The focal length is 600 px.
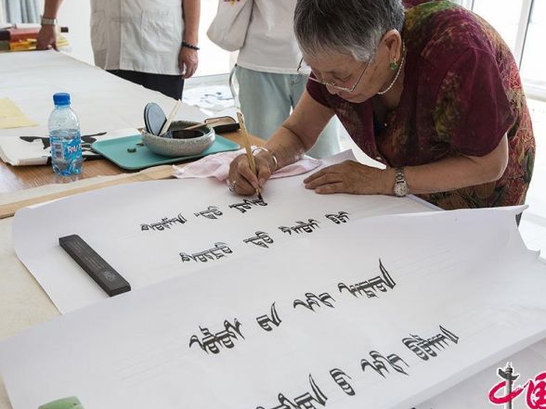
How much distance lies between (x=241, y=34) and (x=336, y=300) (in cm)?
157

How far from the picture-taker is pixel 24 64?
2393mm

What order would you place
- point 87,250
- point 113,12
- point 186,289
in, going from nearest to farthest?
1. point 186,289
2. point 87,250
3. point 113,12

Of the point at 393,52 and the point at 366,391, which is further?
the point at 393,52

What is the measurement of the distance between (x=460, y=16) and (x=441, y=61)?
11cm

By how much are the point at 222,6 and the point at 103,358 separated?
176 centimetres

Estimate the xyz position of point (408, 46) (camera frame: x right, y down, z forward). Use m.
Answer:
(0.25, -0.30, 1.13)

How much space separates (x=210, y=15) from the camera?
673 centimetres

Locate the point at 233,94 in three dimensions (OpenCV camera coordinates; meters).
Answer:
(-0.16, -0.44, 2.42)

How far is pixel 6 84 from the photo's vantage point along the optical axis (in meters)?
2.05

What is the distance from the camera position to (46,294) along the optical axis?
81 centimetres

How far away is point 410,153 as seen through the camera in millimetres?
1244

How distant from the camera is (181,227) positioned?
100cm

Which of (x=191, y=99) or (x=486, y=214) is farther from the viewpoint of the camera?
(x=191, y=99)

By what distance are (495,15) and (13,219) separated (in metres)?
4.82

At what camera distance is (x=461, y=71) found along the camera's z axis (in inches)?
40.8

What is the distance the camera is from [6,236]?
0.97 metres

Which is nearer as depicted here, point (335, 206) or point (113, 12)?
point (335, 206)

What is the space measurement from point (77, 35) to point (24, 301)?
197 inches

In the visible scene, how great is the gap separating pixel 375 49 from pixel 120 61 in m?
1.66

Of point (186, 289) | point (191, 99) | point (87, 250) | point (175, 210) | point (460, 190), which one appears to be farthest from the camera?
point (191, 99)

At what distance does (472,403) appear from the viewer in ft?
2.06

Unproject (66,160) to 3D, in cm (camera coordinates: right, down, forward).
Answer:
(-44, -9, 127)
